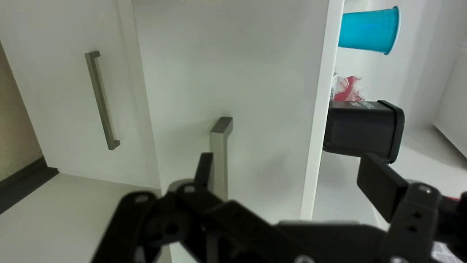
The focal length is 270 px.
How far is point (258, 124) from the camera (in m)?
0.246
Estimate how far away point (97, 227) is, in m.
0.691
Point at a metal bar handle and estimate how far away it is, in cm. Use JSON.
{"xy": [221, 130], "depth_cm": 22.6}
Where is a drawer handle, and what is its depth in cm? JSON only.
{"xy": [95, 54], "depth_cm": 62.4}
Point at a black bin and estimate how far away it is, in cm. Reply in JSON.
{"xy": [365, 122], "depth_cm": 60.2}
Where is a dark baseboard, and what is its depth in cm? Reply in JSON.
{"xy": [26, 180], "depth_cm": 87.7}
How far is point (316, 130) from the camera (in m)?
0.237
